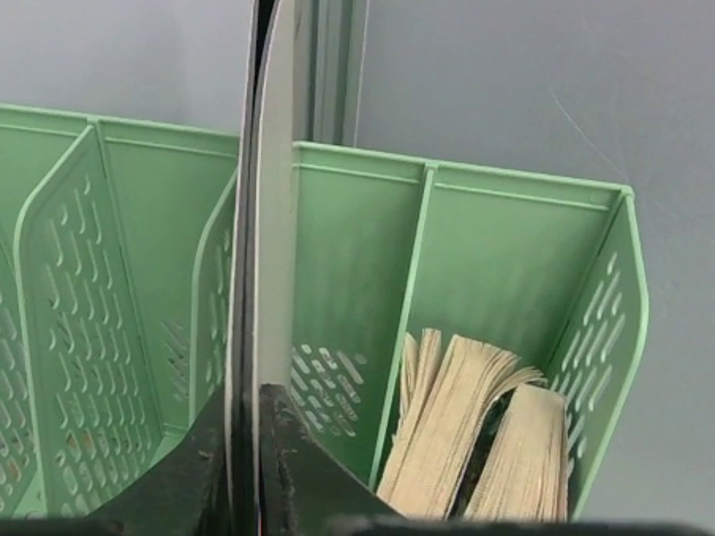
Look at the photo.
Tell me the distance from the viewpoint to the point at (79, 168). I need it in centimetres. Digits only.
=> 30.9
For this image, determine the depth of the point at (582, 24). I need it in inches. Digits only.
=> 13.2
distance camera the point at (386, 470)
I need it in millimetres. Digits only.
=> 275
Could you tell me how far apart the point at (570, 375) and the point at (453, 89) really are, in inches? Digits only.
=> 6.9
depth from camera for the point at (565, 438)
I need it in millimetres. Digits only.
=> 294
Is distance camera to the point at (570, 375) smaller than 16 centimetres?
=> no
